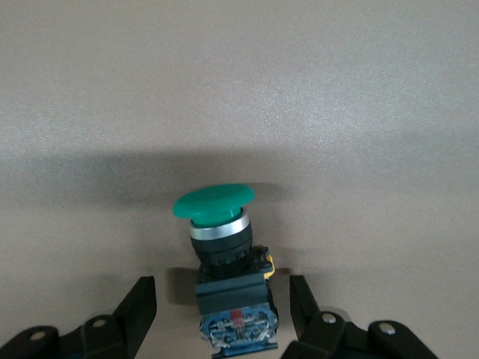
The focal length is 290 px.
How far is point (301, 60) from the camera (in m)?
0.14
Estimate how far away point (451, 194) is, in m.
0.15
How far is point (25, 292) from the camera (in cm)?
16.4
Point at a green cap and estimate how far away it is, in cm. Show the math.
Pixel: (213, 206)
Edge pixels: (175, 215), (254, 196)
Size in the image = √((254 - 175)² + (215 - 196)²) = 81 px
Physical size ≈ 3.8 cm
Distance from the camera = focal length × physical size / size in the image = 290 × 3.8 / 81 = 13.6 cm
